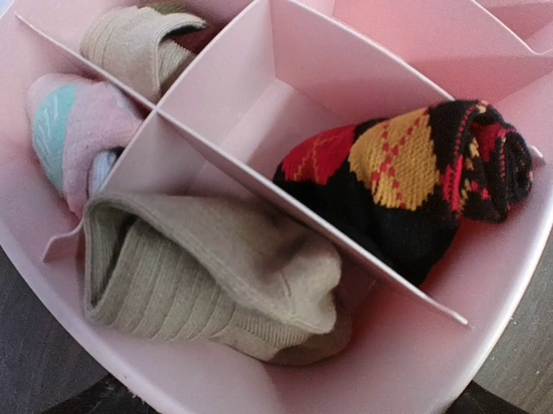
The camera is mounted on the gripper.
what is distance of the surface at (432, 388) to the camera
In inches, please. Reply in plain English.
Its depth is about 2.5 inches.
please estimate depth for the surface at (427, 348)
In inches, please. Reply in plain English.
Roughly 3.0 inches from the viewpoint.
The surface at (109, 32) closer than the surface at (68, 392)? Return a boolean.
True
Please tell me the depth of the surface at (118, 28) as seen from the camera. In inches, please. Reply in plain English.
Roughly 3.9 inches from the viewpoint.
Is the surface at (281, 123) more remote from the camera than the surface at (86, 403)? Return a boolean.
True
